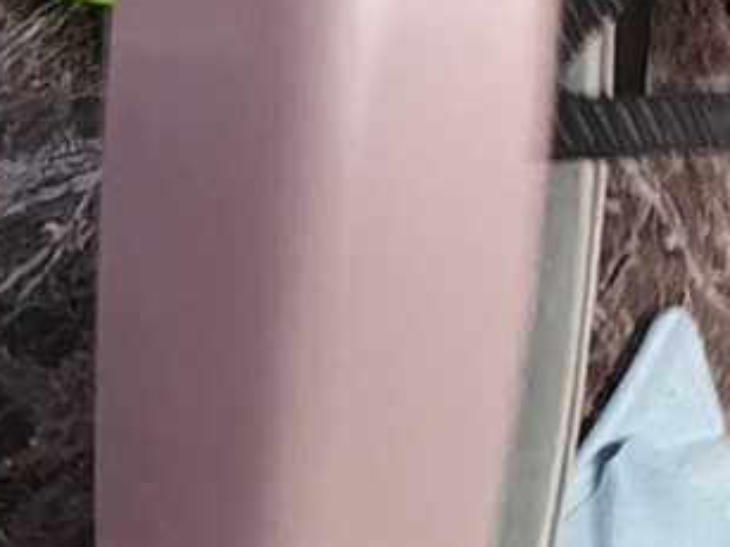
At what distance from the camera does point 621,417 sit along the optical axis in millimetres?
220

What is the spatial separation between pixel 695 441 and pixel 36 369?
187 millimetres

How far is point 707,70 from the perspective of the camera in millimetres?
287

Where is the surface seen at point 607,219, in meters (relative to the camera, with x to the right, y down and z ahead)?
(0.077, -0.017, 0.250)

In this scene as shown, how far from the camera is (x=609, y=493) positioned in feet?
0.682

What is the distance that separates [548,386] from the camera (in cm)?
14.5

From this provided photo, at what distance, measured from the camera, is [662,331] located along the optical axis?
233mm

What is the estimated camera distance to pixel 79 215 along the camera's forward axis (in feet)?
0.722

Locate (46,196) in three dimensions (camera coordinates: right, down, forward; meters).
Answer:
(-0.091, -0.023, 0.221)

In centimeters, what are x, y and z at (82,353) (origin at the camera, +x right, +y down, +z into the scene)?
(-7.4, 2.1, 20.5)

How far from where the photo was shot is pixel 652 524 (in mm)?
205

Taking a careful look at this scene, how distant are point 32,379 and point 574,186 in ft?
0.469

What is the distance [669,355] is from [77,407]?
168mm

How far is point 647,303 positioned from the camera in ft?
0.791

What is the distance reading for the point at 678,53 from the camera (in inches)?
11.32
